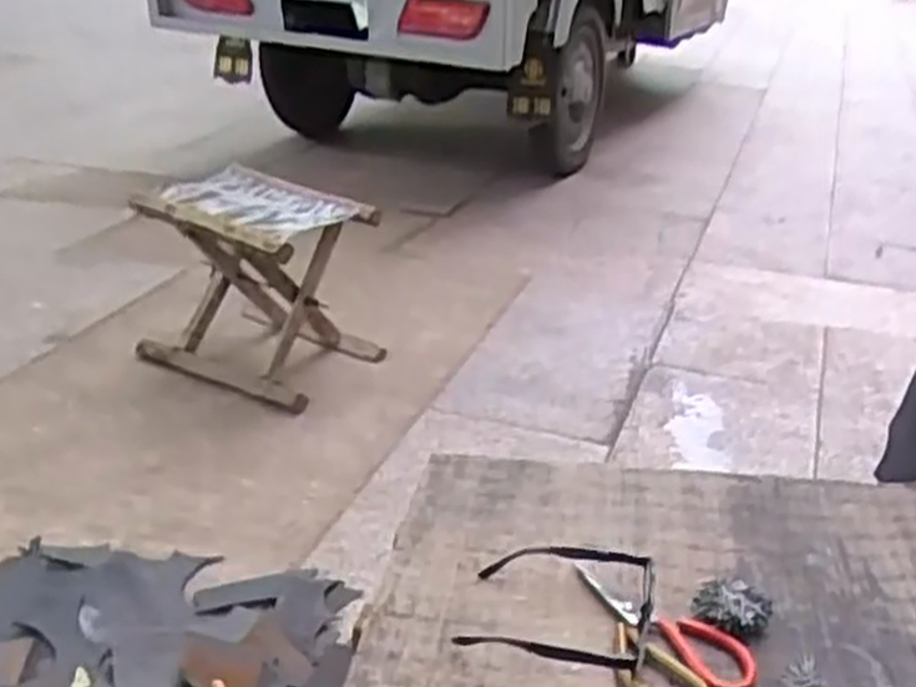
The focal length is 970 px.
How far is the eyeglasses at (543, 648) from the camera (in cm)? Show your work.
Edge pixels: (477, 577), (654, 606)
True size ≈ 14.1 cm
Size in the image = √((654 − 477)² + (606 − 577)²) = 179 px
Distance = focal length × true size / size in the image = 970 × 14.1 / 179 = 76.4 cm
